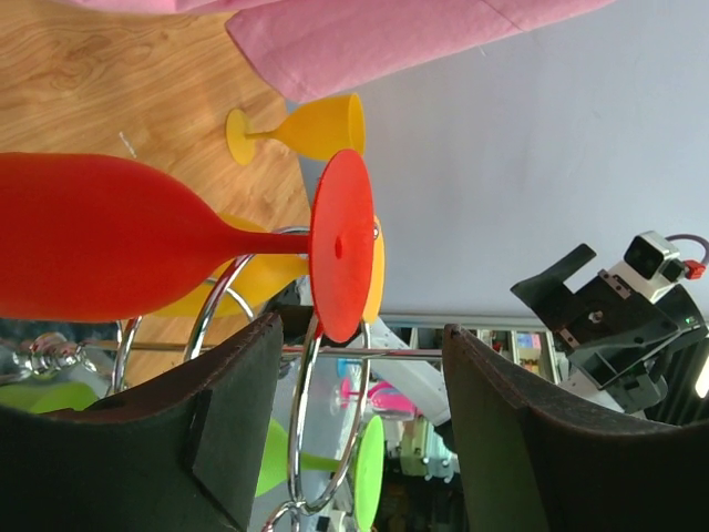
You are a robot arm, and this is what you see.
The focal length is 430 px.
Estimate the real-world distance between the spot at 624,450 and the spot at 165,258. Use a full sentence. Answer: The real-world distance between the spot at 624,450 and the spot at 165,258 is approximately 16.9 cm.
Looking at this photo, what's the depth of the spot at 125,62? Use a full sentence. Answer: The z-distance from the camera to the spot at 125,62 is 39.5 cm.
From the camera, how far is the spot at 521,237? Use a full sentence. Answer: The spot at 521,237 appears at a camera distance of 85.0 cm.
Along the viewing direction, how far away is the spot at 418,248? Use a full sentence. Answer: The distance between the lens and the spot at 418,248 is 91.6 cm.
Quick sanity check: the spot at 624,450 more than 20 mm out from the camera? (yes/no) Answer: yes
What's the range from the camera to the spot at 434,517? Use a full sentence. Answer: Seen from the camera, the spot at 434,517 lies at a depth of 358.1 cm.
